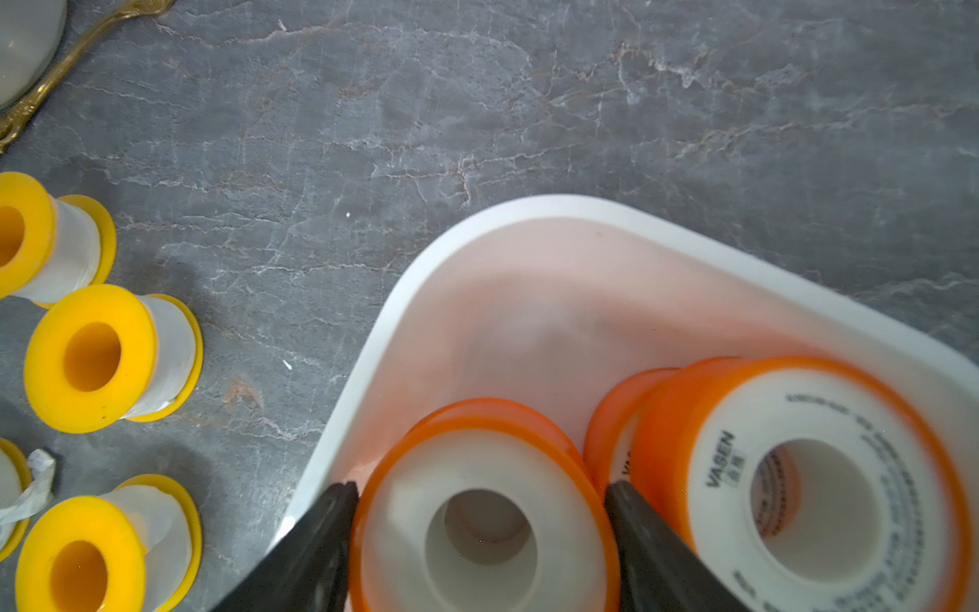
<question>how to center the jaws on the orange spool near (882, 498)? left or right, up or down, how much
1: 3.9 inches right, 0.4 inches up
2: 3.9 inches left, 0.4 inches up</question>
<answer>1</answer>
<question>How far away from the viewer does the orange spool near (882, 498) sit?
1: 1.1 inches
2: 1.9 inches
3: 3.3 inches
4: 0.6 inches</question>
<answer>3</answer>
